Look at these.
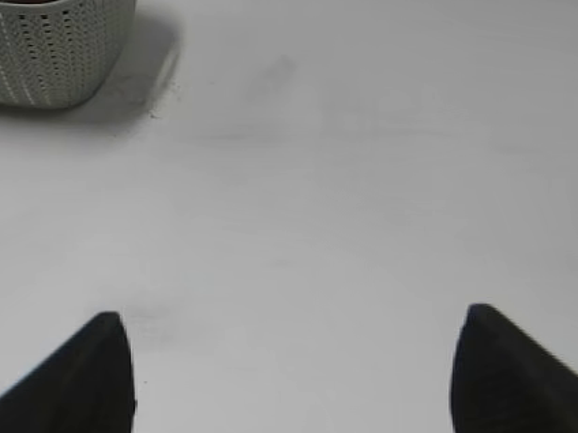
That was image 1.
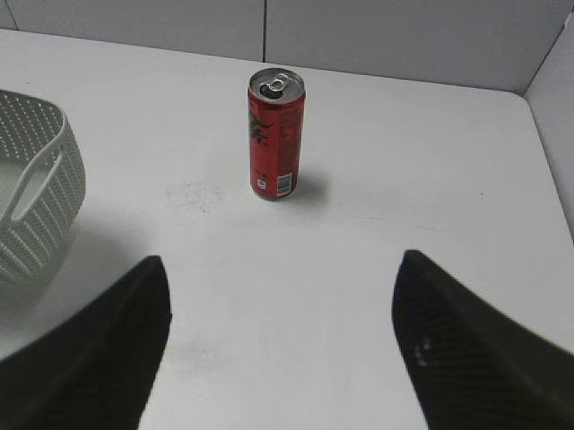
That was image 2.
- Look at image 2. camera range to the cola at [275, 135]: 42.3 centimeters.
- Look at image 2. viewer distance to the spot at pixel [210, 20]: 63.8 centimeters.
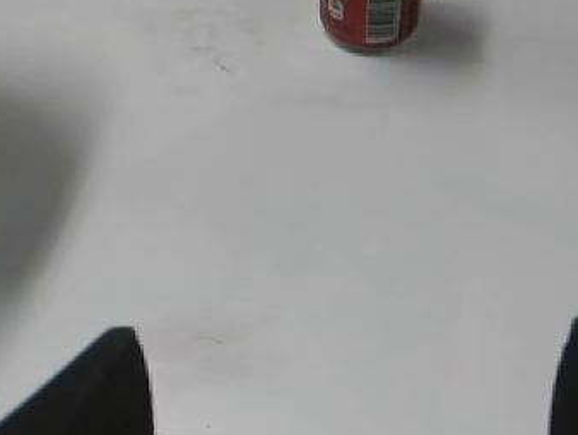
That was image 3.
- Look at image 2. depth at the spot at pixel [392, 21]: 59.6 centimeters.
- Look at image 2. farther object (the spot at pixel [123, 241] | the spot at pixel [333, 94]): The spot at pixel [333, 94].
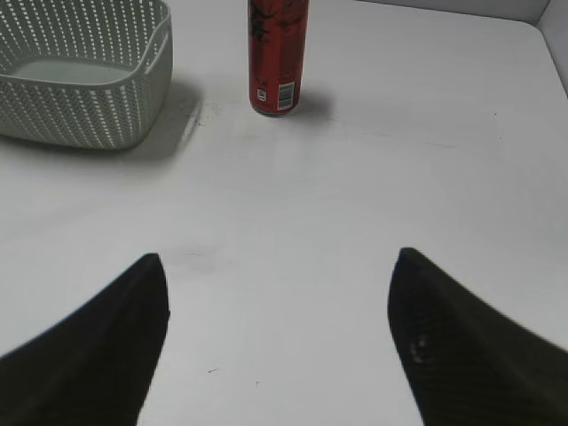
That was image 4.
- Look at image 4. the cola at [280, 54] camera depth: 40.4 centimeters.
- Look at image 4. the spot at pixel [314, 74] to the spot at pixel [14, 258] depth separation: 17.0 centimeters.
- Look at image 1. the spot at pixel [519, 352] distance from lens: 10.0 centimeters.
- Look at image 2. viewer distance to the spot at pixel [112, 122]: 57.5 centimeters.
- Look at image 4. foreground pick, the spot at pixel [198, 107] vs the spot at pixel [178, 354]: The spot at pixel [178, 354].
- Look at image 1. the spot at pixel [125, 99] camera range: 46.0 centimeters.
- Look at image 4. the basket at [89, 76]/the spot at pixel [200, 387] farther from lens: The basket at [89, 76].
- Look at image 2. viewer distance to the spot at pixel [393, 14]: 58.9 centimeters.
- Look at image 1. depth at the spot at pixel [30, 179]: 41.0 centimeters.
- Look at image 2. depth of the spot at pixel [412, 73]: 65.0 centimeters.
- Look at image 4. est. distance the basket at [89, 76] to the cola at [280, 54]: 22.8 centimeters.
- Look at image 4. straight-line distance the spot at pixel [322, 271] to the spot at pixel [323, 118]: 18.5 centimeters.
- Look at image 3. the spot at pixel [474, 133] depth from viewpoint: 41.6 centimeters.
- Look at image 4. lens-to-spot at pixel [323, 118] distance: 46.5 centimeters.
